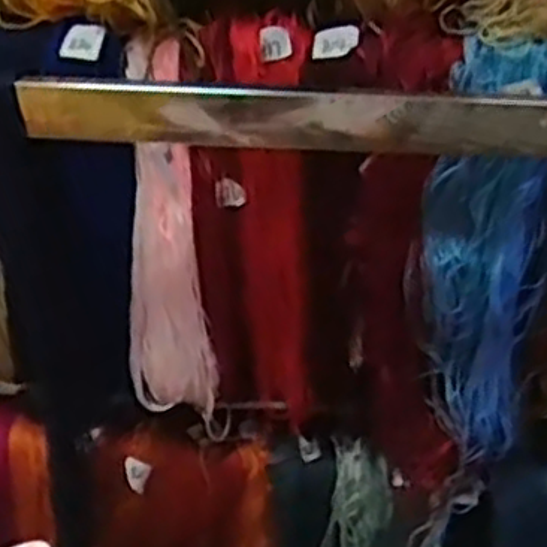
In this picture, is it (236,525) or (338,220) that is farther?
(236,525)

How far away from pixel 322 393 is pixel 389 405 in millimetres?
47

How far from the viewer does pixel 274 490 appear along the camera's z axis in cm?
69.2

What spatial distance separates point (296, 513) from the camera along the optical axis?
691 millimetres

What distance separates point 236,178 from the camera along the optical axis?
0.595 m

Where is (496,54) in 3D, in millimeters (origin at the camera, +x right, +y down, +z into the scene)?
(130, -127, 553)

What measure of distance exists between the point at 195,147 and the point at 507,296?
21.8 cm

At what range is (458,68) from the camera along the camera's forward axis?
0.560m

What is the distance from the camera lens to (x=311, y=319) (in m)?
0.631

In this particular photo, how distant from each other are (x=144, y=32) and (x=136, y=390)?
235mm

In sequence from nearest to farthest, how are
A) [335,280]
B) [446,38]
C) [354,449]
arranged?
[446,38], [335,280], [354,449]

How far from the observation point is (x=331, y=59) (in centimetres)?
57.0

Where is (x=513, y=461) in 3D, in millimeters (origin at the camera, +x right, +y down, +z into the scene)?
(172, 134, 655)

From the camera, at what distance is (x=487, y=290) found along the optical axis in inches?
23.55

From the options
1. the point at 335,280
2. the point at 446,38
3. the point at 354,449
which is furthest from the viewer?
the point at 354,449

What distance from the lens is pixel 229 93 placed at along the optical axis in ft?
1.818

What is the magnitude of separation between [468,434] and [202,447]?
202mm

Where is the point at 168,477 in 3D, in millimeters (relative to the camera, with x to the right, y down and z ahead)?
(-80, 154, 703)

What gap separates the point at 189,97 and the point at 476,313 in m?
0.224

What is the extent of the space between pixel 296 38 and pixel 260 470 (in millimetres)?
308

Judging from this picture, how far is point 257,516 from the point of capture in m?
0.697

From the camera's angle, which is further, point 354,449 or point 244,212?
point 354,449

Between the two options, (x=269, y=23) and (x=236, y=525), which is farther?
(x=236, y=525)
